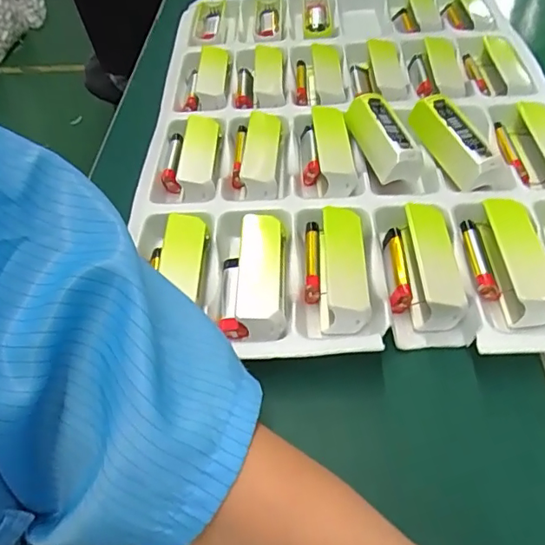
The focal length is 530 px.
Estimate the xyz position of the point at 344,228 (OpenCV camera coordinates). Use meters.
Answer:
(0.044, -0.027, 0.323)

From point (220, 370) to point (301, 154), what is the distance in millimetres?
233

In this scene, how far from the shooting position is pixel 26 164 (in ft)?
0.731

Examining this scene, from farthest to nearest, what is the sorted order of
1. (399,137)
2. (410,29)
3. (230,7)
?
(230,7) → (410,29) → (399,137)

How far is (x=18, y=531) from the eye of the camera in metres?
0.219

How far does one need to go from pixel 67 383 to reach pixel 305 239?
0.570 feet

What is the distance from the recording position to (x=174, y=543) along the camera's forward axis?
0.201 m

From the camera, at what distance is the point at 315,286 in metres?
0.308

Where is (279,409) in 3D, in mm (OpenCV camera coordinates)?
(4, 72, 280)

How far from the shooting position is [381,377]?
0.944 feet

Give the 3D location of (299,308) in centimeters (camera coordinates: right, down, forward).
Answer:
(1.6, 2.1, 30.8)

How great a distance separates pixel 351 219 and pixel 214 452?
177 millimetres

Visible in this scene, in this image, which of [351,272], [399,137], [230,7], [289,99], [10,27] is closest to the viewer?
[351,272]

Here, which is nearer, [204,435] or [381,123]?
[204,435]

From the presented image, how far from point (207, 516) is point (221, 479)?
0.014 meters

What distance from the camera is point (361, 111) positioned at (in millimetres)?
387

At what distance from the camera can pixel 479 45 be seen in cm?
47.6

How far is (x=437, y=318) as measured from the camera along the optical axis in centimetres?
29.7

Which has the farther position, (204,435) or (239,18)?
(239,18)

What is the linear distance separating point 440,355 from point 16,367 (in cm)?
20.8

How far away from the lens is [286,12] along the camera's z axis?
1.772ft

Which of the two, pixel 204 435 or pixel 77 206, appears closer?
pixel 204 435

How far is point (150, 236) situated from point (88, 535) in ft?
0.644
